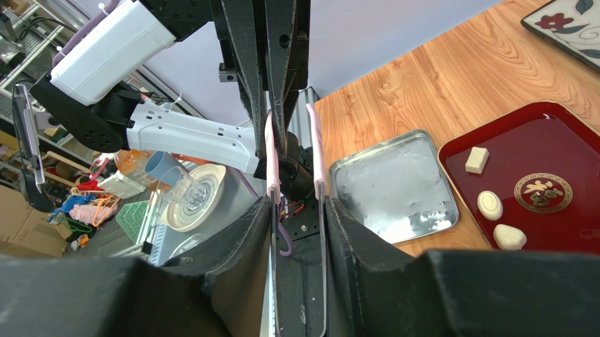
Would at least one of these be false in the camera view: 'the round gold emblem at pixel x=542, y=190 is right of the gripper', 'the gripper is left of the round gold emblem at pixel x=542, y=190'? No
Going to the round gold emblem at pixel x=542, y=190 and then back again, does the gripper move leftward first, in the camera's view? No
